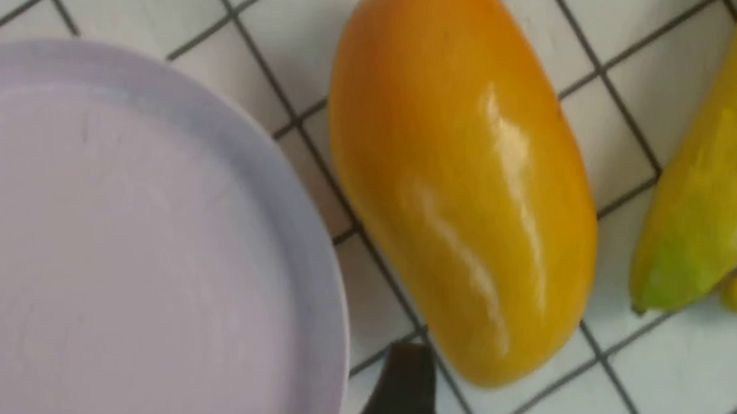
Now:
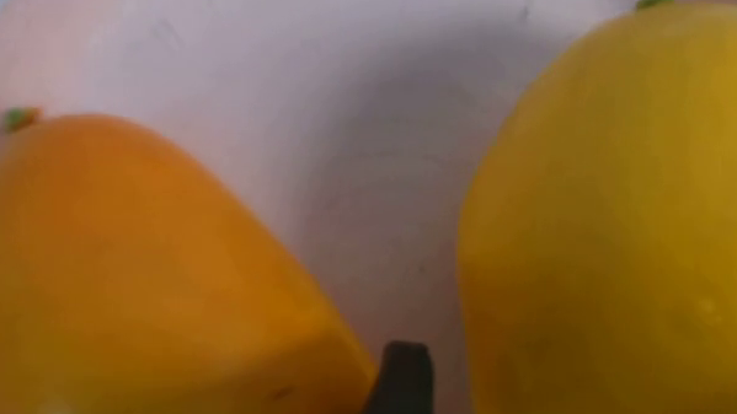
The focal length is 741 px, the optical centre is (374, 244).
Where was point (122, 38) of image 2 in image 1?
out of view
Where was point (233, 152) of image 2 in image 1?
out of view
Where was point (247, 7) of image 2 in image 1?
out of view
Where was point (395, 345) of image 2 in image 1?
on the gripper
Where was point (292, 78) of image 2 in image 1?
out of view
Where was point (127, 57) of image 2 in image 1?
out of view
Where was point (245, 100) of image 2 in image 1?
out of view
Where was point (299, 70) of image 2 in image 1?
out of view
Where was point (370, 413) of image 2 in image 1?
on the gripper
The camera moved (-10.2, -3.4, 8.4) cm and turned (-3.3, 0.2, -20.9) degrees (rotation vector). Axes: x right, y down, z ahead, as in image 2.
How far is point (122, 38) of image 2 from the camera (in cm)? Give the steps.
Same point in image 1: out of view, so can't triangulate
Depth by eye ≈ 15.7 cm
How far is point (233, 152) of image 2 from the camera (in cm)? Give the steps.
Same point in image 1: out of view, so can't triangulate
Depth by eye ≈ 16.2 cm
